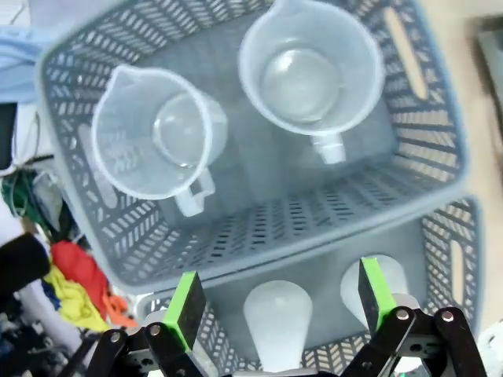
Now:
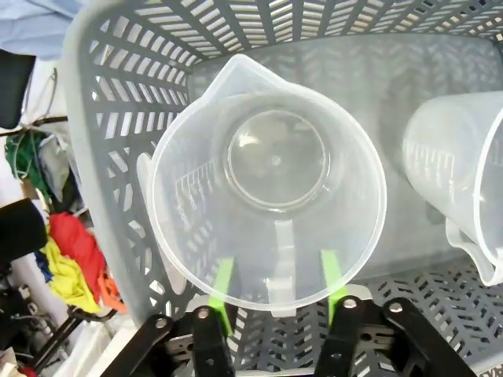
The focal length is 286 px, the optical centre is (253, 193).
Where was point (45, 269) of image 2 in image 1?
[52, 296]
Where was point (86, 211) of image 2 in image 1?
[83, 237]
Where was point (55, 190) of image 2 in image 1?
[52, 221]
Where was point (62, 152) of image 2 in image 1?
[54, 186]
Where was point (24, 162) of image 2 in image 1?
[21, 201]
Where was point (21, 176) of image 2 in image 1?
[20, 213]
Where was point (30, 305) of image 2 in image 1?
[45, 340]
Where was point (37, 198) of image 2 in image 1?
[37, 232]
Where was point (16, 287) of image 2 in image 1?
[30, 323]
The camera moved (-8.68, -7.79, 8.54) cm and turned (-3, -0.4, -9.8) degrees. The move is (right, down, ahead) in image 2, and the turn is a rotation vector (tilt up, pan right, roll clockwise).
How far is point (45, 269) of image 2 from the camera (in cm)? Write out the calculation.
Same point in image 1: (52, 296)
Lens distortion: too large to triangulate
Depth ≈ 112.0 cm
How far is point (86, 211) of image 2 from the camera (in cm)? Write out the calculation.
Same point in image 1: (83, 237)
Lens distortion: too large to triangulate
Depth ≈ 117.5 cm
